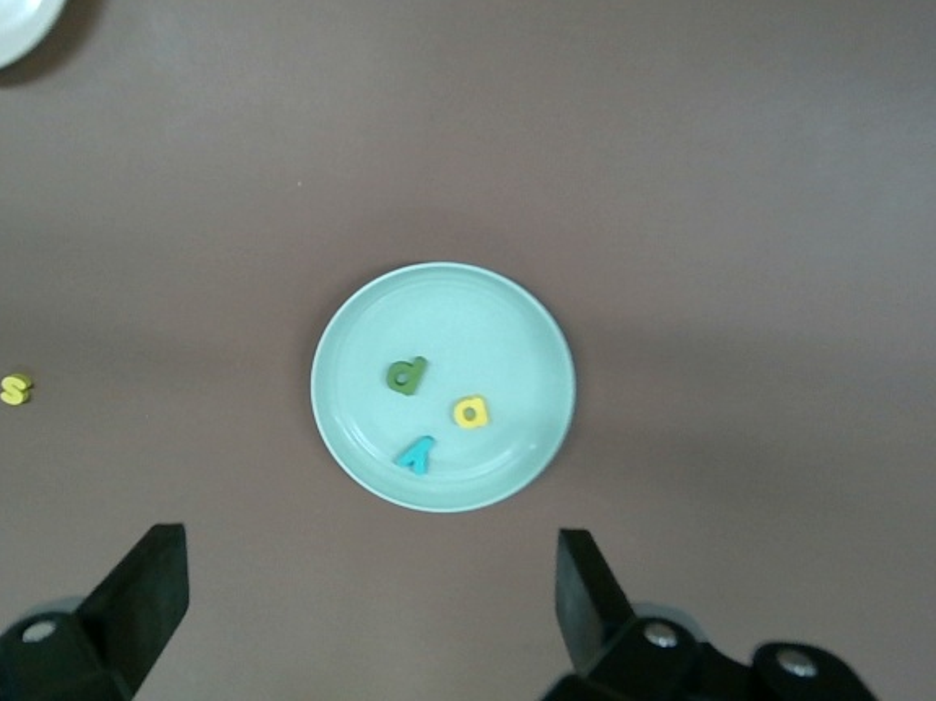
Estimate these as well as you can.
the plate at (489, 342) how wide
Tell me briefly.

Looks like 199 mm.

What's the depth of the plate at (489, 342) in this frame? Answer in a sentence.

I'd estimate 487 mm.

